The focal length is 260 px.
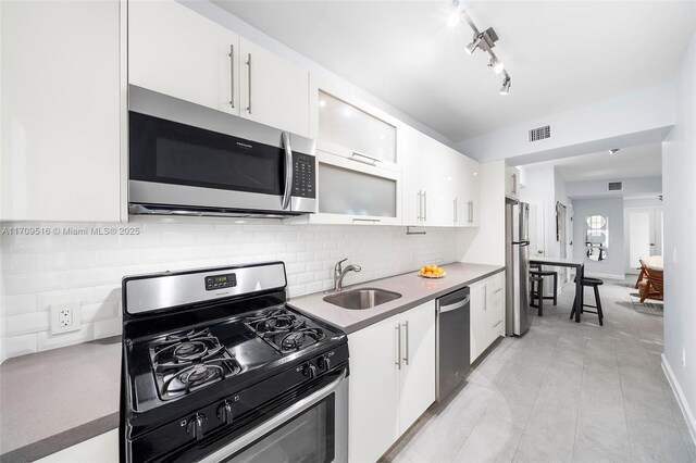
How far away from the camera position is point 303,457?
3.58 feet

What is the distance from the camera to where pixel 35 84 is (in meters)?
0.81

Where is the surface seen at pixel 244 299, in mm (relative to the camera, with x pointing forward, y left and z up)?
(1458, 574, -376)

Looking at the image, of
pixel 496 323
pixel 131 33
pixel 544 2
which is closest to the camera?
pixel 131 33

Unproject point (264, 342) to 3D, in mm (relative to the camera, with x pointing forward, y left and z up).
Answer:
(1145, 361, -483)

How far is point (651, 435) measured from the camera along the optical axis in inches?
69.9

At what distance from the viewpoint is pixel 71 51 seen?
86 cm

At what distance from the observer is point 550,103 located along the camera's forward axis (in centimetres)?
271

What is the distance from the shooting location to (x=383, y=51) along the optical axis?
6.28 feet

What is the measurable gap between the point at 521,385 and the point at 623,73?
2.80 meters

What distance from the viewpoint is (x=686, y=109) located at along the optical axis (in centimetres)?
194

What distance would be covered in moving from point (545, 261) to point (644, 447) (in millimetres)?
2886

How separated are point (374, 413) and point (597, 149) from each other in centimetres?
368

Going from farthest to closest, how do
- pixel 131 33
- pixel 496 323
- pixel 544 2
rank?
pixel 496 323 → pixel 544 2 → pixel 131 33

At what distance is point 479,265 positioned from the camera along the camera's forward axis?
11.2 ft

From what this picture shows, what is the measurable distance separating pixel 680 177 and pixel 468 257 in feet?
6.59

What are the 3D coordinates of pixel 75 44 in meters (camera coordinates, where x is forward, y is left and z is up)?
(0.87, 0.90, 0.62)

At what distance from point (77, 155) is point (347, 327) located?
122 cm

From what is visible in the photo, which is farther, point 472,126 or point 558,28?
point 472,126

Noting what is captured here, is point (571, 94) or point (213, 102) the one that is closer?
point (213, 102)

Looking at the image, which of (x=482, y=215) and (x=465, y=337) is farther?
(x=482, y=215)

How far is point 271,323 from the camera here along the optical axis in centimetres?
133

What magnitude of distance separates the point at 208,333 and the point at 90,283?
0.53 meters
